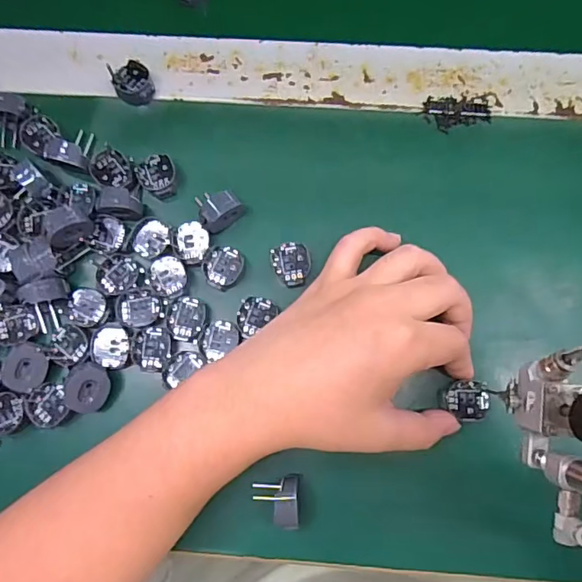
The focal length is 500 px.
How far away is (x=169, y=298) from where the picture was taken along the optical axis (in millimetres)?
324

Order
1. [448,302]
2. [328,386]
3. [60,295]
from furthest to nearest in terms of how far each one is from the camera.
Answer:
[60,295], [448,302], [328,386]

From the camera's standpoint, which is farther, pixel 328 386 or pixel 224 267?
pixel 224 267

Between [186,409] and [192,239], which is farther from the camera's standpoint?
[192,239]

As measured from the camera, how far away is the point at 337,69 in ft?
1.157

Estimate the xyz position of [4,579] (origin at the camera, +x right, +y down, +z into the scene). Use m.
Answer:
(-0.144, 0.145, 0.253)

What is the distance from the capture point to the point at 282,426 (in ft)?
0.841

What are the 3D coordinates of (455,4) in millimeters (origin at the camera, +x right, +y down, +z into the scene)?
(167, -292, 511)

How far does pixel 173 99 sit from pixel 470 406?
28.5 cm

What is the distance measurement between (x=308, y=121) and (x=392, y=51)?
78mm

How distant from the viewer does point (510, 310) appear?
34.2cm

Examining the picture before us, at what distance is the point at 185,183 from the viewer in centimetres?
34.4

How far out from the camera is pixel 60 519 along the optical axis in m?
0.255

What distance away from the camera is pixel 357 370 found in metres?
0.253

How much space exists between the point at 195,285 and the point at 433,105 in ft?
0.665

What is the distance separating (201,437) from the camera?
0.825 feet

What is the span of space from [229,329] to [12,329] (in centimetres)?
14.1

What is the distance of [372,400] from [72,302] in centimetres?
20.2

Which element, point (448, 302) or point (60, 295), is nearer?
point (448, 302)

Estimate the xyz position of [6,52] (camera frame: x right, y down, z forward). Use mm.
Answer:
(-205, -172, 362)

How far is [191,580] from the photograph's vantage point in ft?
1.309

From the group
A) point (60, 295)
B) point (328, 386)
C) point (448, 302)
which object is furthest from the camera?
point (60, 295)

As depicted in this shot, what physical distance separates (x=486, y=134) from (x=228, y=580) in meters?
0.384
